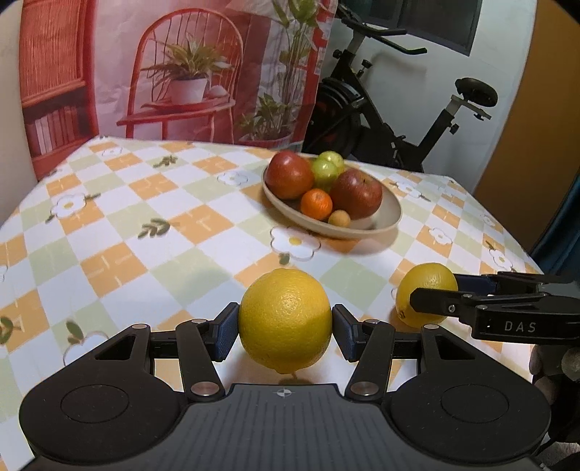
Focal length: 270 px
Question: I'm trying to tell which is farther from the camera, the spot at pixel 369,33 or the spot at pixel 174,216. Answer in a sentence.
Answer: The spot at pixel 369,33 is the farther one.

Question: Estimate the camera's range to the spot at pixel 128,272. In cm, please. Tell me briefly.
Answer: 22.1 centimeters, roughly.

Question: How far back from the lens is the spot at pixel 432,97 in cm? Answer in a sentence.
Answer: I'd estimate 114.0 centimeters.

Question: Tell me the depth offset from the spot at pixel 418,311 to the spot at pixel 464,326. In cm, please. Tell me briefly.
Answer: 4.8 centimeters more distance.

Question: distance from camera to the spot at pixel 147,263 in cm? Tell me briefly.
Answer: 23.3 centimeters or so.

